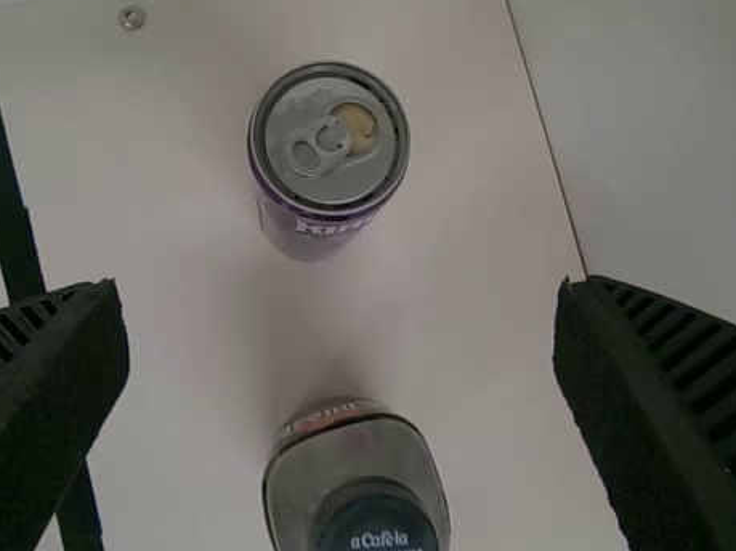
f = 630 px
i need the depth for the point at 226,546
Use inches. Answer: 13.5 inches
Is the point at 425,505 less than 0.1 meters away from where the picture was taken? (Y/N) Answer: N
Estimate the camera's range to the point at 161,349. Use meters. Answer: 0.346 meters
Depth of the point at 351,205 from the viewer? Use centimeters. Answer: 21.6 centimeters
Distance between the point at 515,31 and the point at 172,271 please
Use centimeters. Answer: 25.4 centimeters
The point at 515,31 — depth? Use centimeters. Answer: 38.8 centimeters
